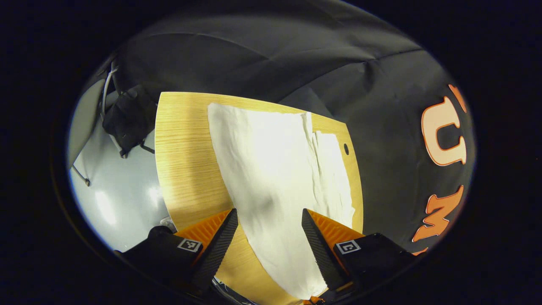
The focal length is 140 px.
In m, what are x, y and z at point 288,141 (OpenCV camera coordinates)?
(0.037, -0.032, 0.285)

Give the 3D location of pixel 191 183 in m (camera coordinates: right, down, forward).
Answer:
(-0.108, 0.044, 0.156)

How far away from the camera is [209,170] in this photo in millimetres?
178

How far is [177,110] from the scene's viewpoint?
0.524 ft

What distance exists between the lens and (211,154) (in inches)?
7.25

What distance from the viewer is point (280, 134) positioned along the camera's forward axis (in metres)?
0.28

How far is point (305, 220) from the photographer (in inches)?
5.25

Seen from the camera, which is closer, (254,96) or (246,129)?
(246,129)

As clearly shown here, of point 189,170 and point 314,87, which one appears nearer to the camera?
point 189,170

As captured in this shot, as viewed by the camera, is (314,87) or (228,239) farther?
(314,87)

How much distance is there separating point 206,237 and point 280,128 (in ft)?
0.82

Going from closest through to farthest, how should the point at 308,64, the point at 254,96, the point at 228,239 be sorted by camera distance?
the point at 228,239
the point at 308,64
the point at 254,96

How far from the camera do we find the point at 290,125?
0.983 ft

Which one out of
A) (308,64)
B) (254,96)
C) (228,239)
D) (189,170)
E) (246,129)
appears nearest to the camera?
(228,239)

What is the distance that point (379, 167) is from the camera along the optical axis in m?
0.50

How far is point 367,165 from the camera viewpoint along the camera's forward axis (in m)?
0.56

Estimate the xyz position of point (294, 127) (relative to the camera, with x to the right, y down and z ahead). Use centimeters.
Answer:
(5.5, -7.1, 30.8)

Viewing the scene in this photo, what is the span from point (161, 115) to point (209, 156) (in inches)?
4.19

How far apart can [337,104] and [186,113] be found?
684 mm

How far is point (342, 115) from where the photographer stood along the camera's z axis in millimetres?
617

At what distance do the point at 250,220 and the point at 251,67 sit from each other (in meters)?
0.59

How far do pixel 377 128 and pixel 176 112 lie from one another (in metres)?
0.72
